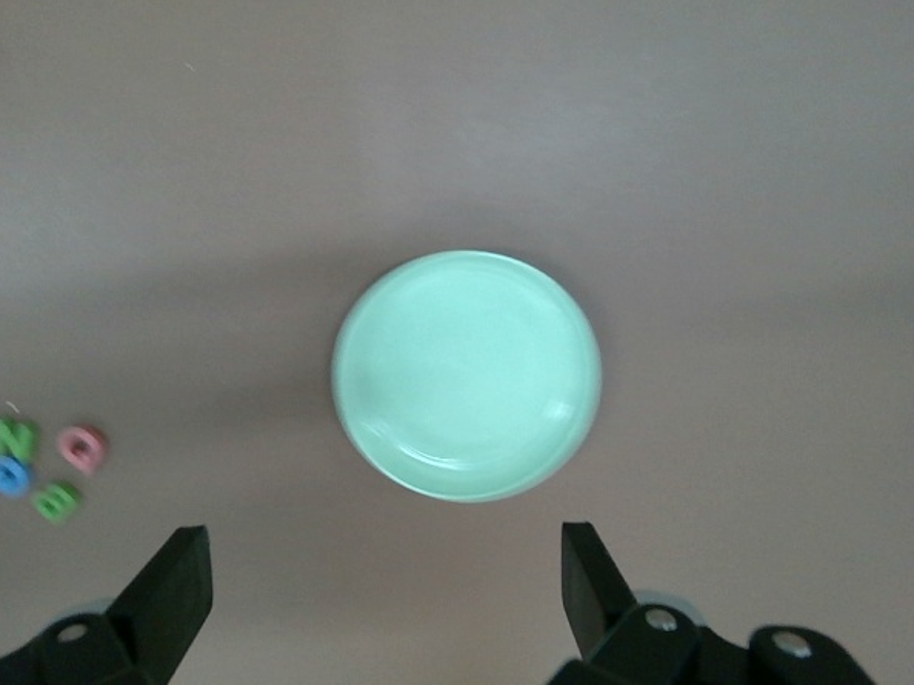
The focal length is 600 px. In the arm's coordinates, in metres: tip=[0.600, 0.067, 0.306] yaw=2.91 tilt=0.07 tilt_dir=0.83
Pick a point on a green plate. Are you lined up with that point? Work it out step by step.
Green plate: at (468, 376)
Where the gripper would land: (421, 323)
Gap right in the image ≈ 0.038 m
Gap up in the image ≈ -0.043 m
Image right, in the arm's axes = (cos(yaw), sin(yaw)) = (cos(2.91), sin(2.91)) = (-0.973, 0.230)
Image up, in the arm's axes = (-sin(yaw), cos(yaw)) = (-0.230, -0.973)
Move = gap right × image right + gap up × image up = 0.038 × (-0.973, 0.230) + (-0.043) × (-0.230, -0.973) = (-0.027, 0.051) m
Goal = tip + move = (0.600, 0.067) + (-0.027, 0.051) = (0.573, 0.118) m
Length of the move = √((-0.027)² + 0.051²) = 0.058 m
Lined up (within 0.02 m)? 0.058 ≥ 0.02, so no
